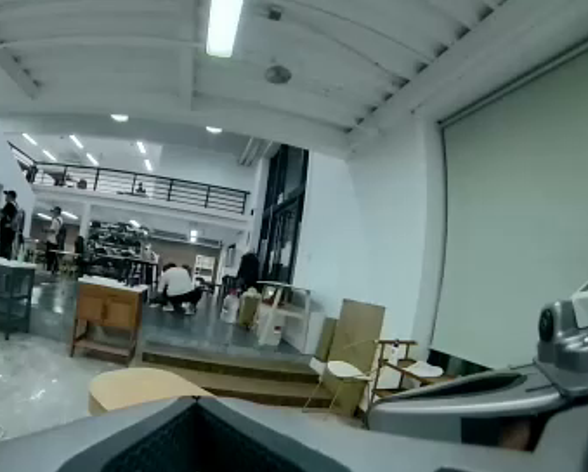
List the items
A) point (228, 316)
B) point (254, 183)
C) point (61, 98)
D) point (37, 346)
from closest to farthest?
point (37, 346)
point (61, 98)
point (228, 316)
point (254, 183)

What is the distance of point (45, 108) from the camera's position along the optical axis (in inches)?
78.69

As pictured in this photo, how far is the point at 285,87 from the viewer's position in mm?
2507

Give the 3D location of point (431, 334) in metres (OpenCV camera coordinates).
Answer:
(1.111, 0.720, 2.029)

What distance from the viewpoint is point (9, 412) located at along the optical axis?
0.675m

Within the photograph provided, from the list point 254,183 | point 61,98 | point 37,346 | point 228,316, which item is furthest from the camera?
point 254,183

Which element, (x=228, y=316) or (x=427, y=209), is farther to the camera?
(x=228, y=316)

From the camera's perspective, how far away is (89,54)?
173.0cm

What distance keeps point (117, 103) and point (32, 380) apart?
111.12 inches

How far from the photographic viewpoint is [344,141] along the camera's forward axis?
10.668ft

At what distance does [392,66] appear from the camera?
2136 mm

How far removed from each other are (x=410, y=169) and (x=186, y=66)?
2082mm

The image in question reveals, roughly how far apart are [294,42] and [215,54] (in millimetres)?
663

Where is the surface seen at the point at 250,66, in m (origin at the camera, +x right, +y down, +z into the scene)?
(-0.293, -1.534, 2.211)

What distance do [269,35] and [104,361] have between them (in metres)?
3.151

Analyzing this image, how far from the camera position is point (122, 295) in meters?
1.868

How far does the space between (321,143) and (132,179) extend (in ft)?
12.364

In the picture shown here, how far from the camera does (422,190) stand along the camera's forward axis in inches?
86.53

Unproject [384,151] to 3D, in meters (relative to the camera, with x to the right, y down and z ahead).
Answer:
(0.923, -0.835, 2.739)

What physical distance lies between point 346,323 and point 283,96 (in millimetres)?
2378

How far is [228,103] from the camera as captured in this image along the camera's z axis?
8.948 feet

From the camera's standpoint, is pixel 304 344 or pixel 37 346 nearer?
pixel 37 346

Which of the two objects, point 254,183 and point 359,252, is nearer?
point 359,252
